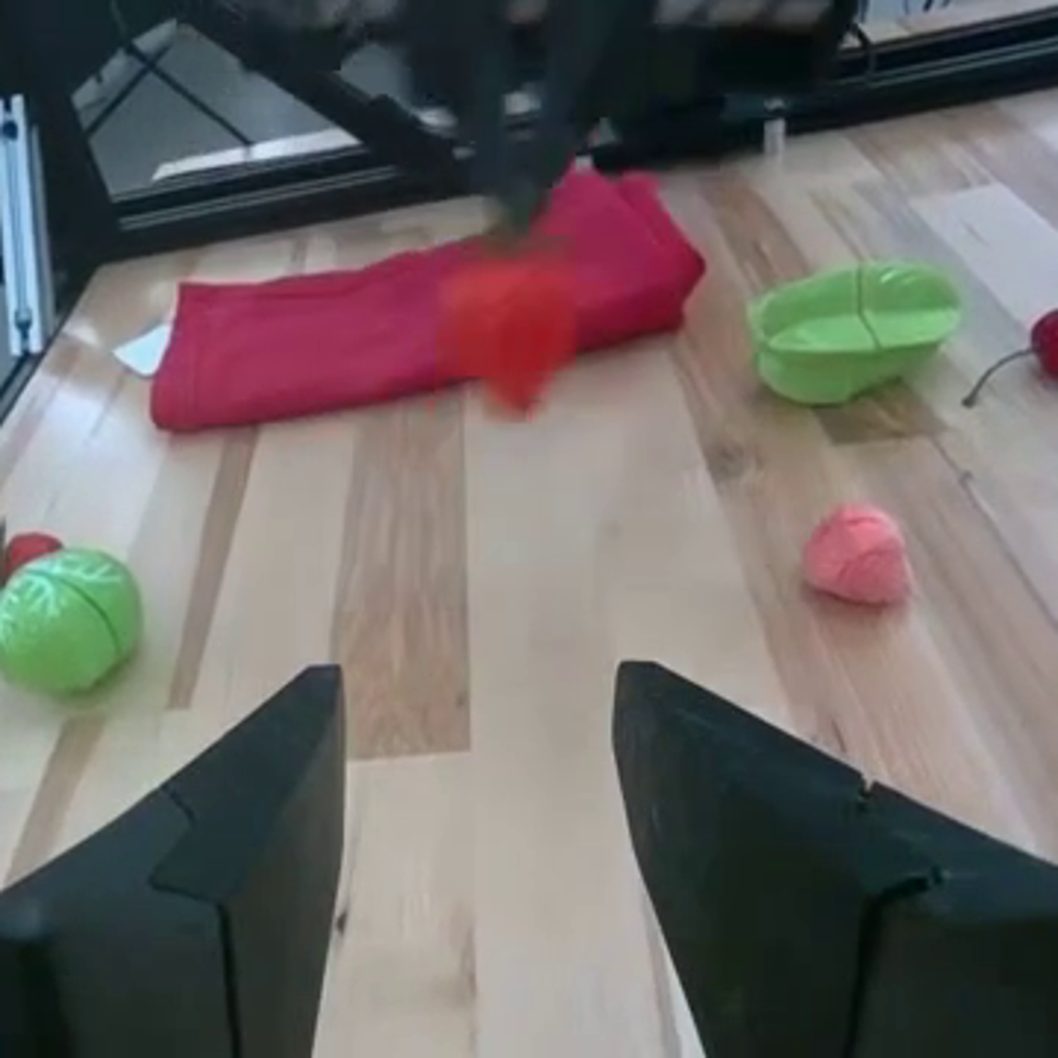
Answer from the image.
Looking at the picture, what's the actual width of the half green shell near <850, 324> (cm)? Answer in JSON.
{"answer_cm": 4.5}
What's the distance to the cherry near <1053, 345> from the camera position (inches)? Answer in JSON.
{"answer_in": 13.1}
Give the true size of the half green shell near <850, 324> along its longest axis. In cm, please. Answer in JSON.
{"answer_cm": 7.3}
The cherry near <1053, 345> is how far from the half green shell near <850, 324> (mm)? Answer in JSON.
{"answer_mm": 72}
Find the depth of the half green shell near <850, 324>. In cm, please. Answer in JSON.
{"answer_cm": 33.5}
